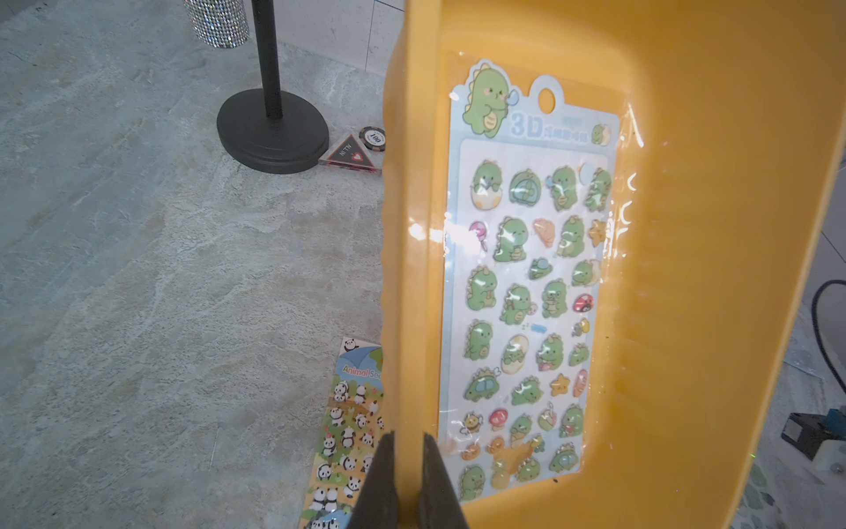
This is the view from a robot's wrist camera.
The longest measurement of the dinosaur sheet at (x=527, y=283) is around eight inches.
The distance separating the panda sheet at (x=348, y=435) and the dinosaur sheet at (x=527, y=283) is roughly six inches.
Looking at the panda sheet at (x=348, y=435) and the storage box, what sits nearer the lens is the storage box.
